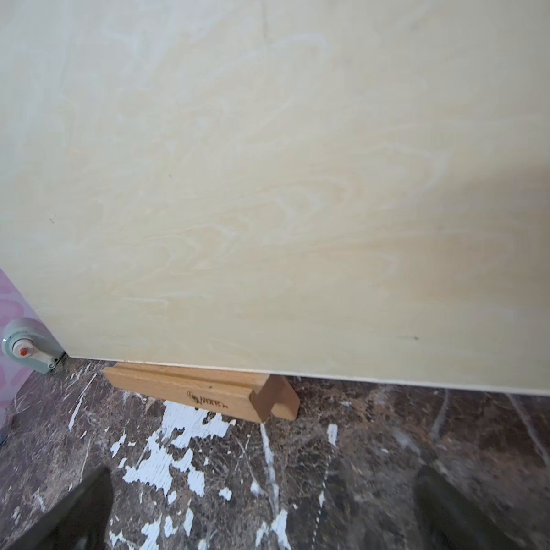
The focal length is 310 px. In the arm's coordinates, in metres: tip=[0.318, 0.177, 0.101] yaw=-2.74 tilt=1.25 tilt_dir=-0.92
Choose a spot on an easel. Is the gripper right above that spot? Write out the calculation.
Easel: at (246, 396)
Where the gripper would land: (387, 496)
Offset right in the picture ≈ -0.046 m
Offset up in the picture ≈ 0.039 m
Picture right, in the arm's axes = (cos(yaw), sin(yaw)) = (cos(-2.74), sin(-2.74)) = (-0.920, -0.391)
Picture up, in the arm's axes = (-sin(yaw), cos(yaw)) = (0.391, -0.920)
Move = offset right × picture right + offset up × picture up = -0.046 × (-0.920, -0.391) + 0.039 × (0.391, -0.920) = (0.058, -0.018) m
New position = tip + move = (0.318, 0.177) + (0.058, -0.018) = (0.376, 0.159) m
Distance to move = √(0.058² + (-0.018)²) = 0.061 m
Lined up (within 0.02 m)? 0.061 ≥ 0.02, so no
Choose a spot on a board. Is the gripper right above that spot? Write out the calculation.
Board: at (268, 186)
Where the gripper would land: (387, 496)
Offset right in the picture ≈ 0.020 m, after correcting for the viewing angle (in raw pixels, the point is left of the landing spot)
Offset up in the picture ≈ 0.076 m
Picture right, in the arm's axes = (cos(yaw), sin(yaw)) = (cos(-2.74), sin(-2.74)) = (-0.920, -0.391)
Picture up, in the arm's axes = (-sin(yaw), cos(yaw)) = (0.391, -0.920)
Move = offset right × picture right + offset up × picture up = 0.020 × (-0.920, -0.391) + 0.076 × (0.391, -0.920) = (0.011, -0.078) m
New position = tip + move = (0.318, 0.177) + (0.011, -0.078) = (0.329, 0.099) m
Distance to move = √(0.011² + (-0.078)²) = 0.079 m
Lined up (within 0.02 m)? 0.079 ≥ 0.02, so no
